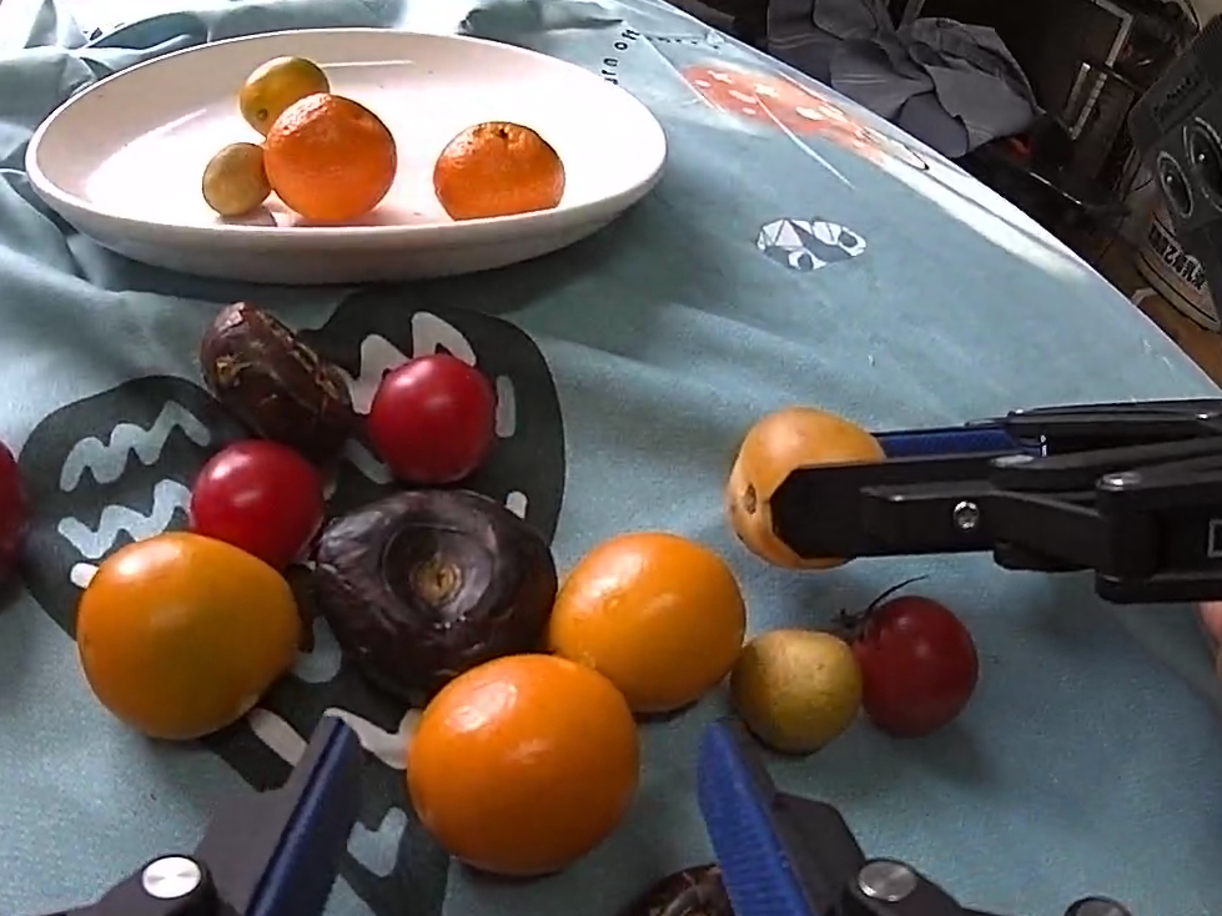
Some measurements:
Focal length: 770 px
Looking at this image, is the white plate at (121, 156) placed to the right or the left of the dark round fruit at (426, 584)?
Answer: Left
Would you say the orange at (523, 754) is narrower than 8.5 centimeters?
Answer: Yes
Which side of the image would the orange at (523, 754) move toward on its way to the white plate at (121, 156), the left or the right?
Answer: Left
Look at the white plate at (121, 156). Is the dark round fruit at (426, 584) closer to the camera than that, or farther?
Answer: Closer
Down or up in the picture: which way must the dark round fruit at (426, 584) go to end up at the white plate at (121, 156)?
Answer: Up
